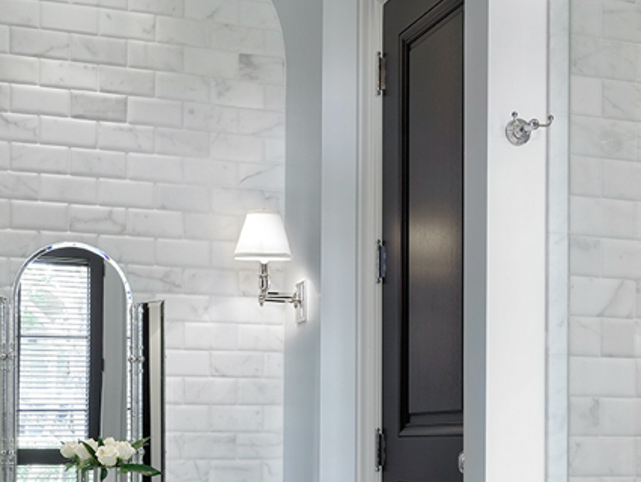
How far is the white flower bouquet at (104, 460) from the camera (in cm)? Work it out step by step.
Opposite edges: (66, 461), (162, 470)
Real span ≈ 32.2 cm
Span in the image = √((162 - 66)² + (470 - 461)²) = 96 px
Focal length ≈ 1230 px
Distance from the camera = focal length · real span / span in the image = 1230 · 32.2 / 96 = 412.6 cm
